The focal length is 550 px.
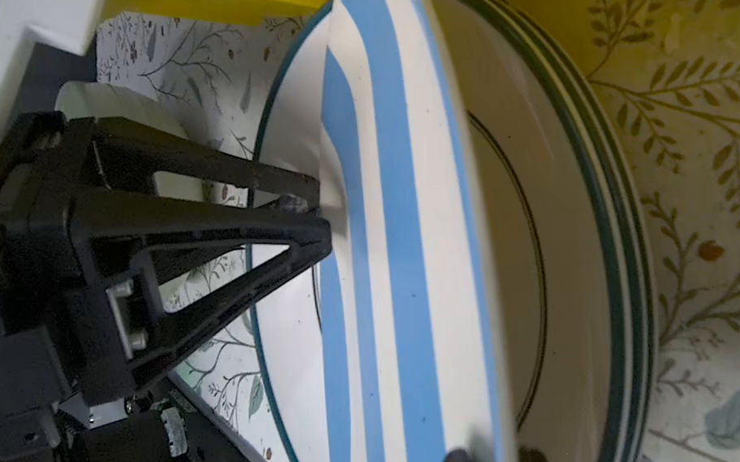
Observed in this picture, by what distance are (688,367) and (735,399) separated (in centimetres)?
1.4

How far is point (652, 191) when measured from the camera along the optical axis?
14.4 cm

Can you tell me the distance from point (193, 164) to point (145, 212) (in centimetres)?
4.4

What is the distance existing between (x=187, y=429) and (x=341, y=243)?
0.980 feet

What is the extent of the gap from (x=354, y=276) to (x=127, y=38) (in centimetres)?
44.5

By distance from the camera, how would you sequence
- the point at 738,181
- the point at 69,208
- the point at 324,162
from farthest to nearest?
the point at 324,162 → the point at 69,208 → the point at 738,181

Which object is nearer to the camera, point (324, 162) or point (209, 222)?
point (209, 222)

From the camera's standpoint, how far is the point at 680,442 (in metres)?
0.14

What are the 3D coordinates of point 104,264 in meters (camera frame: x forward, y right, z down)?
(0.187, -0.074, 0.008)

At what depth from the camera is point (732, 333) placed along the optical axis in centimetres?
12.9

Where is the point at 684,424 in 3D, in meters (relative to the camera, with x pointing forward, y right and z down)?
(0.144, 0.088, 0.052)

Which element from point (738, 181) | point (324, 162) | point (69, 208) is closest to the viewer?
point (738, 181)

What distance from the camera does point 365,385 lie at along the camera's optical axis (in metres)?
0.18

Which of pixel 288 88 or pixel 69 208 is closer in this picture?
pixel 69 208

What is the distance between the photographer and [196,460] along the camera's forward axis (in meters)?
0.45

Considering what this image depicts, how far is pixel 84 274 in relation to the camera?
18.5cm

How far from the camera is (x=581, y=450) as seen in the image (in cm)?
12.9

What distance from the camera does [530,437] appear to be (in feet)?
0.47

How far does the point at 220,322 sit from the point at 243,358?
18.1 centimetres

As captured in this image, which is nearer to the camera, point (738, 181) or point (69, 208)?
point (738, 181)

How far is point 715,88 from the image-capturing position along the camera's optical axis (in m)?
0.12

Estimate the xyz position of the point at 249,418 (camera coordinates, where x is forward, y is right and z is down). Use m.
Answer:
(0.388, -0.069, 0.108)

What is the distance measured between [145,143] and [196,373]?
0.872 ft
